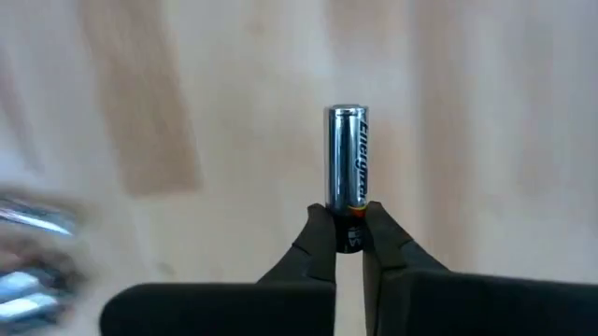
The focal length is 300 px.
How much distance separates the camera from pixel (463,81)? Answer in a sentence.
Answer:
That's 18.0 centimetres.
Estimate the distance that separates pixel (463,81) and pixel (348,320). Tell me briefly.
Answer:
Best guess: 17.0 centimetres.
camera to pixel (117,259) distance pls
Tell me briefly.
Answer:
Approximately 19.0 centimetres.
Tell me the distance from the camera to pixel (348,320). Tell me briefly.
Answer:
Depth: 20.5 centimetres.
